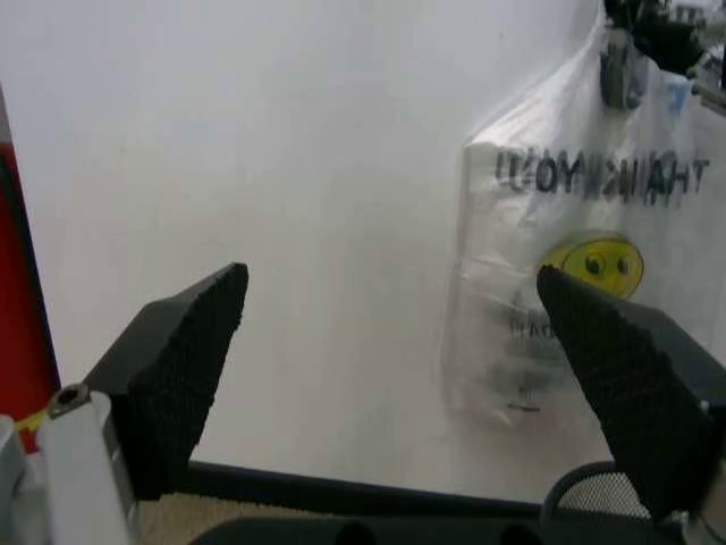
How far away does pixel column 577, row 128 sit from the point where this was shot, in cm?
Approximately 42.3cm.
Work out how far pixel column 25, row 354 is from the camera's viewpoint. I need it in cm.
Approximately 59.6cm.
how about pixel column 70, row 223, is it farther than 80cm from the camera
No.
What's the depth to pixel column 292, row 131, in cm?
Approximately 47.7cm.
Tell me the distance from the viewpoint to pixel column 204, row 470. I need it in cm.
Approximately 61.8cm.
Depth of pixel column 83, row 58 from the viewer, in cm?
Approximately 47.9cm.
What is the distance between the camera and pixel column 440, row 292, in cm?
Approximately 50.8cm.
